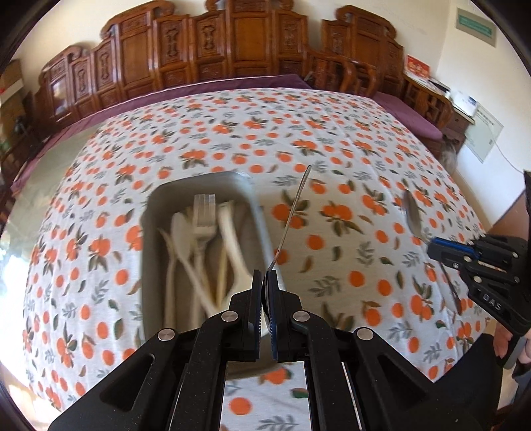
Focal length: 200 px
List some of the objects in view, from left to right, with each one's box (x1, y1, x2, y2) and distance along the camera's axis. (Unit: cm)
purple seat cushion: [11, 74, 311, 194]; 92.6 cm
gray plastic tray: [141, 172, 274, 378]; 23.2 cm
wooden spoon: [218, 202, 252, 310]; 20.0 cm
purple seat cushion: [373, 92, 443, 141]; 76.5 cm

